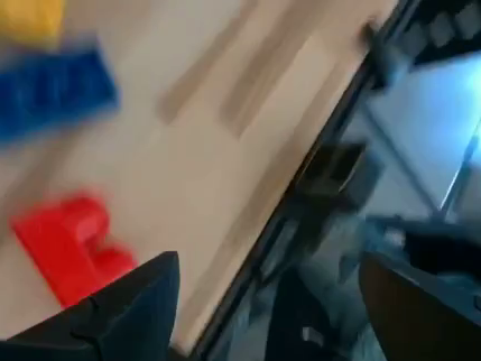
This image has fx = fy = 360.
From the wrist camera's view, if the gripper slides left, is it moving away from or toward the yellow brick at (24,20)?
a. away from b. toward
b
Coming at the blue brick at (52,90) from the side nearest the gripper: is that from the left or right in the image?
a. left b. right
b
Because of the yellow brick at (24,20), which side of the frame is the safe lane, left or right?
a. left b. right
b
